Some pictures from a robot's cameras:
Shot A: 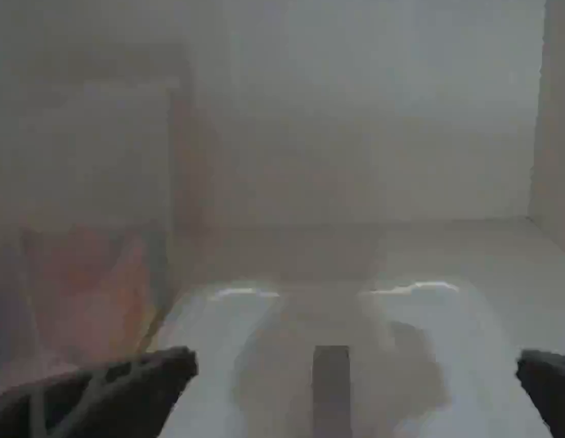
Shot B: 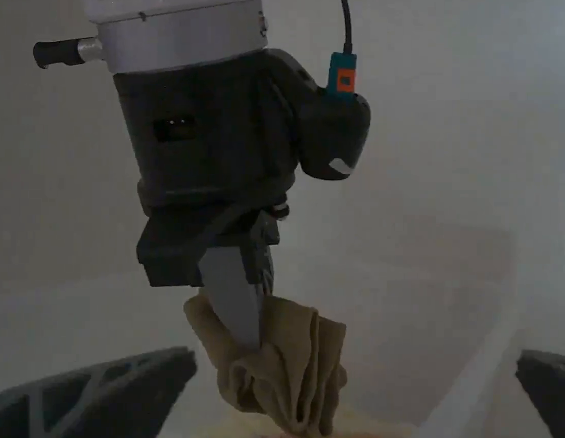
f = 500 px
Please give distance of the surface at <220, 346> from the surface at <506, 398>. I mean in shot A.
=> Roughly 0.237 m.
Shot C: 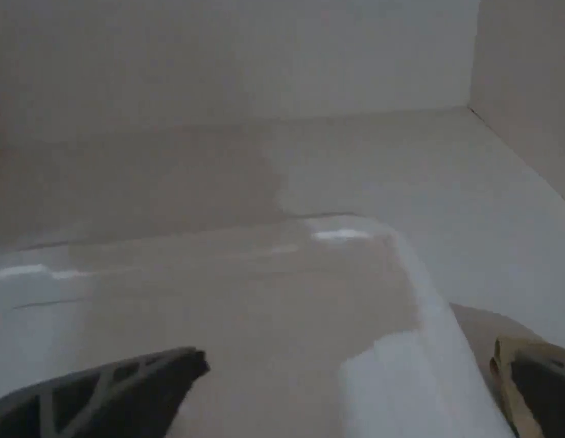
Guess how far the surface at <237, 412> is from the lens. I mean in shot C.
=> Roughly 0.225 m.
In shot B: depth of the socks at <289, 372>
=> Roughly 0.284 m.
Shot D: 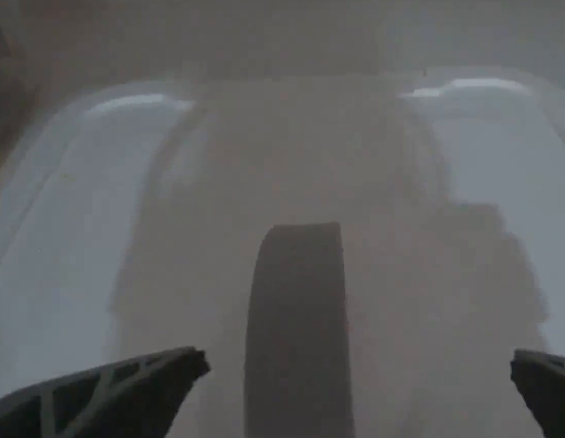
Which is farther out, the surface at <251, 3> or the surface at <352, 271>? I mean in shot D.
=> The surface at <251, 3>.
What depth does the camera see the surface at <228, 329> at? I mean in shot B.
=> Roughly 0.296 m.
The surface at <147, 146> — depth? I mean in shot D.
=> Roughly 0.264 m.
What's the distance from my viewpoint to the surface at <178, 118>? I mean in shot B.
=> Roughly 0.218 m.
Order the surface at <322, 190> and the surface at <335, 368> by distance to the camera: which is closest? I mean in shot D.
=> The surface at <335, 368>.
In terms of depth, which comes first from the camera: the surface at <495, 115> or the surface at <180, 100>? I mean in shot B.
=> The surface at <180, 100>.
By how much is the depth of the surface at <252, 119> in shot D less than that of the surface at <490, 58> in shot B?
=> 0.280 m.
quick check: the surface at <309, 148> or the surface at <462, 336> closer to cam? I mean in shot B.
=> The surface at <309, 148>.
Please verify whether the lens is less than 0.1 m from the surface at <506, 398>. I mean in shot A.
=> No.
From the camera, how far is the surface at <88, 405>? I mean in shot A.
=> Roughly 0.080 m.
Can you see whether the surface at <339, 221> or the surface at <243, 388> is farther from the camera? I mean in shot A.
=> The surface at <339, 221>.
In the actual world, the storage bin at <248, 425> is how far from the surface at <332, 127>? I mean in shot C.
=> Roughly 0.340 m.
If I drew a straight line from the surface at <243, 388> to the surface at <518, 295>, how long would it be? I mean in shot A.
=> Roughly 0.298 m.
